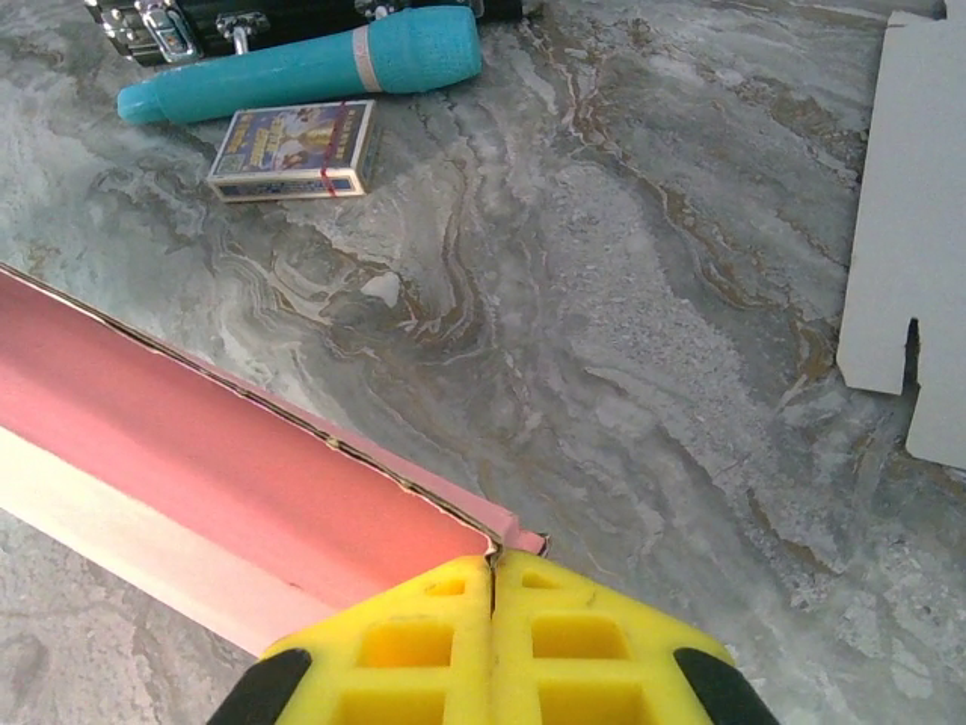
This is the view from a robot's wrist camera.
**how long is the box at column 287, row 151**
9.2 centimetres

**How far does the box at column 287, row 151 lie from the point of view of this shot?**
33.0 centimetres

